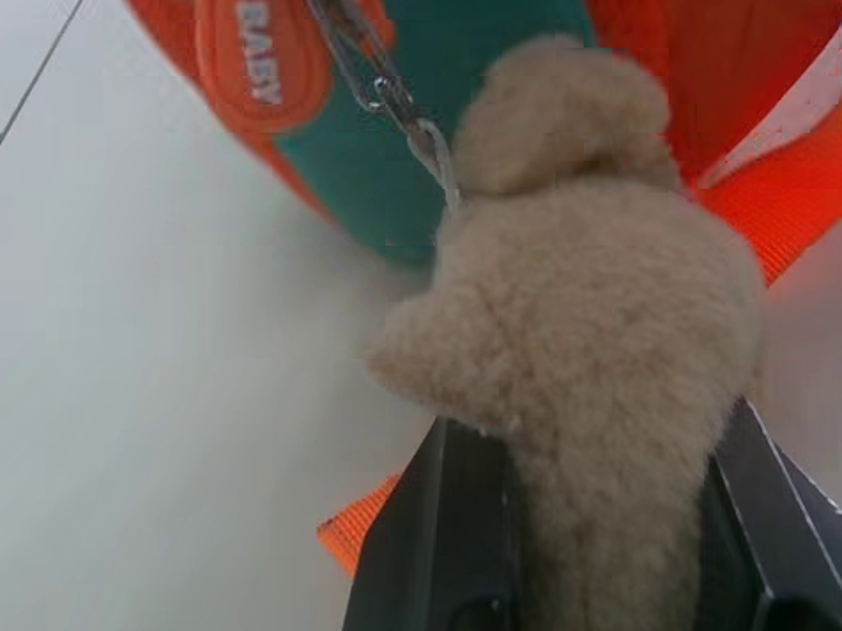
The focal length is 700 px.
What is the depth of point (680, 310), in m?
0.069
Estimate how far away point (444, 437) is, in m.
0.065
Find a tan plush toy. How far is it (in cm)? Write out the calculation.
Pixel: (605, 333)
Endpoints: (381, 329), (728, 415)
Size in pixels = sqrt((728 - 381)^2 + (415 - 329)^2) = 357 px
Actual size: about 3.6 cm
Depth = focal length * actual size / size in pixels = 700 * 3.6 / 357 = 7.1 cm
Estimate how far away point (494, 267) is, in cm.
7.5
